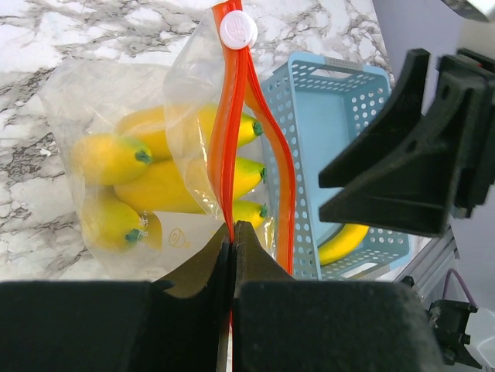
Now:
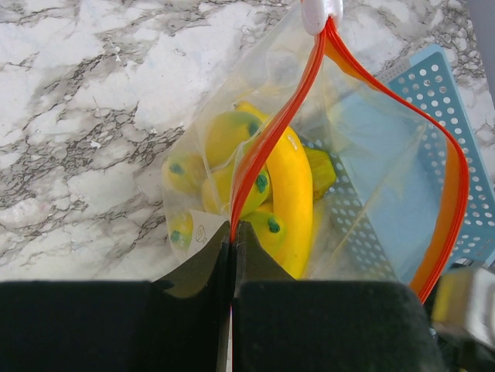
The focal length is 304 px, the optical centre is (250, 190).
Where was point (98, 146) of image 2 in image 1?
[48, 154]
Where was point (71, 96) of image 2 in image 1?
[23, 102]
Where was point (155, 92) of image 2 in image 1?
[112, 107]
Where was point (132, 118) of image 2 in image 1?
[87, 129]
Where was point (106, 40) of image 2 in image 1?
[65, 53]
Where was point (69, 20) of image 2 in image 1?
[28, 30]
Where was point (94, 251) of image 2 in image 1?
[34, 262]
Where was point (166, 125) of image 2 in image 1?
hidden
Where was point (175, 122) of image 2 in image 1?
hidden
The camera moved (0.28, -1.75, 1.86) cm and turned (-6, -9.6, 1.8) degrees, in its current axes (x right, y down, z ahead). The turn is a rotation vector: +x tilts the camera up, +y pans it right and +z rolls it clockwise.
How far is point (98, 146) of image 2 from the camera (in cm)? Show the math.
In image 1: (48, 154)
Lens distortion: small
Without the rotation = (48, 154) rotated by (6, 9.6, -1.8) degrees = (111, 131)
Parallax in y = 131 − 146 = -15 px
Pixels from centre = 131 − 190 = -59 px
Depth = (focal length × move down − pixels from centre × move ahead) / parallax = (304 × (-1.75) − (-59) × 1.86) / (-15) = (-532 − (-109.74)) / (-15) = -422.26 / (-15) = 28.2 cm
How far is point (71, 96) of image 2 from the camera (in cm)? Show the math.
In image 1: (23, 102)
Lens distortion: small
Without the rotation = (23, 102) rotated by (6, 9.6, -1.8) degrees = (85, 83)
Parallax in x = 85 − 71 = 14 px
Pixels from centre = 85 − 250 = -165 px
Depth = (focal length × move right − pixels from centre × move ahead) / parallax = (304 × 0.28 − (-165) × 1.86) / 14 = (85.12 − (-306.9)) / 14 = 392.02 / 14 = 28.0 cm
